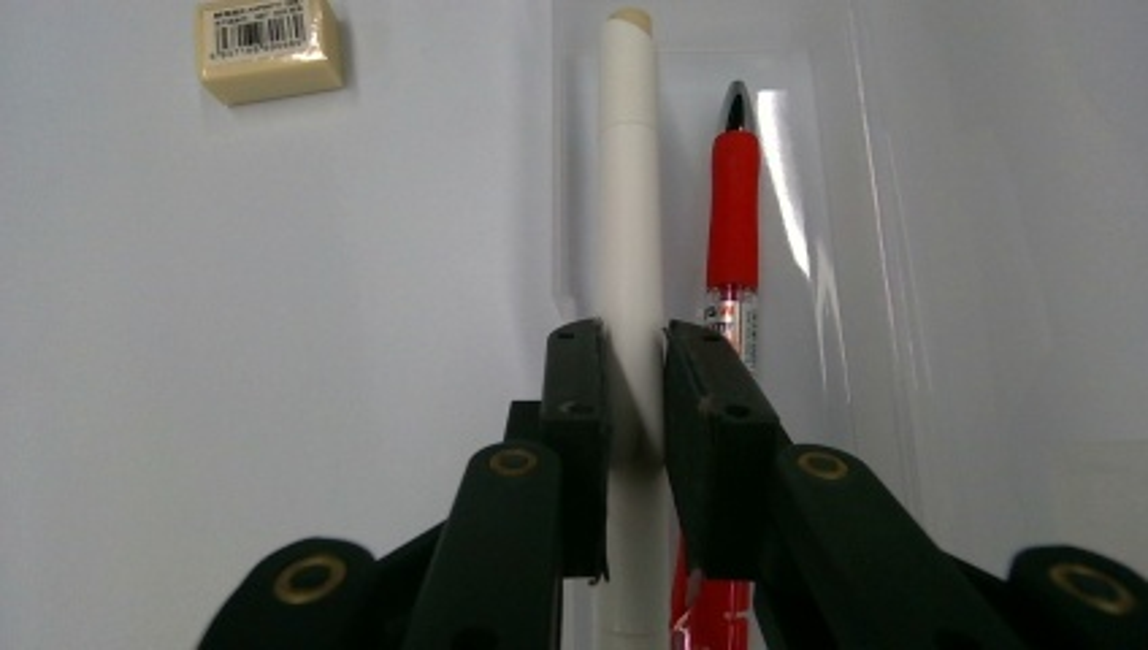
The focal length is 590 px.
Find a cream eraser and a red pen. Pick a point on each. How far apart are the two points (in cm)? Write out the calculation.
Cream eraser: pixel (269, 50), depth ≈ 14.7 cm
Red pen: pixel (708, 602), depth ≈ 11.8 cm
Offset in the image plane ≈ 16.2 cm
Depth offset = 14.7 - 11.8 = 2.9 cm
Straight-line distance = √(offset in the image plane² + depth offset²) = √(16.2² + 2.9²) = 16.5 cm
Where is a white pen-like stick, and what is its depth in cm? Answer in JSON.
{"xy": [632, 613], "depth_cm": 8.4}
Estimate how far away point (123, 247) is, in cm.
15.0
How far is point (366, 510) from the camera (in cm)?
13.5
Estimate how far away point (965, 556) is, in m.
0.130
